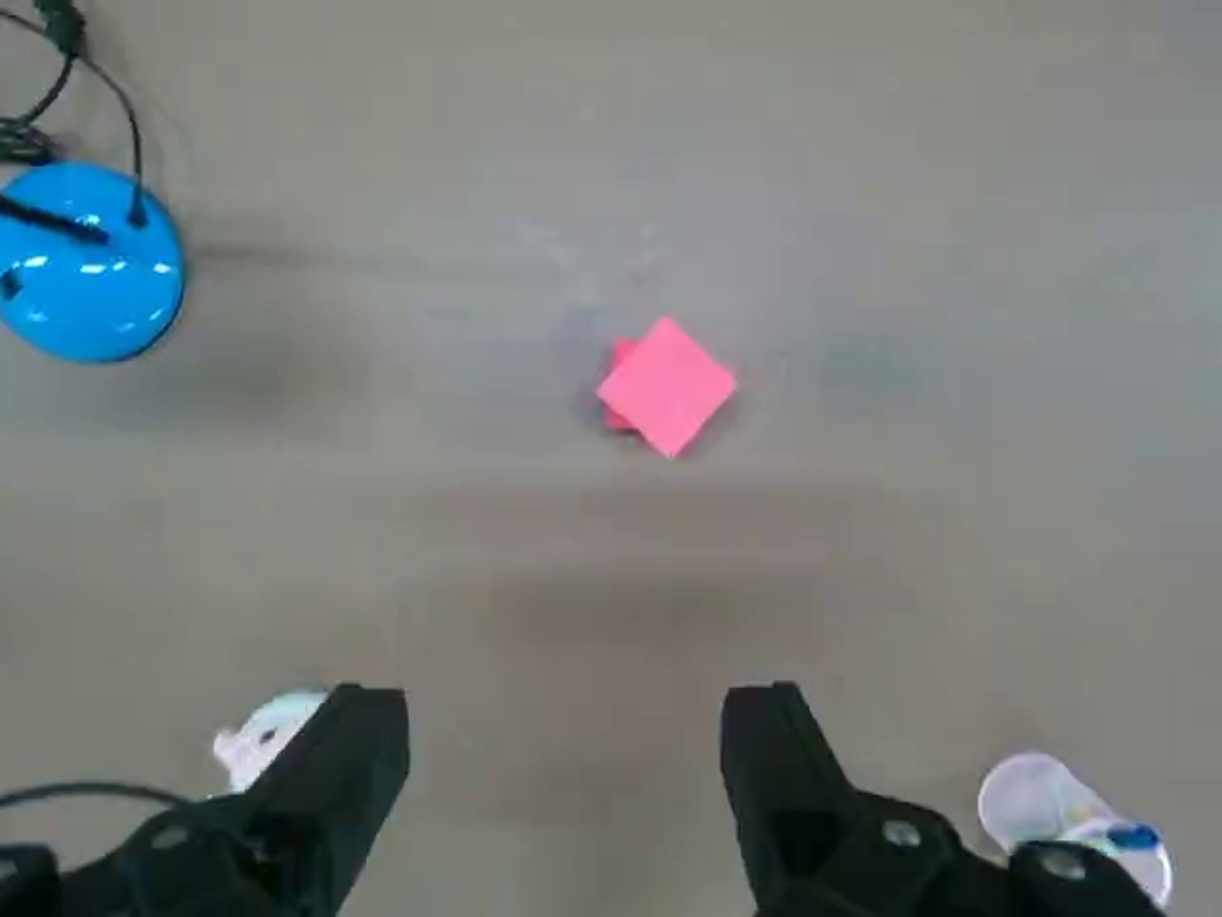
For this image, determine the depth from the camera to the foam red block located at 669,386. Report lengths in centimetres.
About 43.1 cm.
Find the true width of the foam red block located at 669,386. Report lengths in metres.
About 0.059 m.
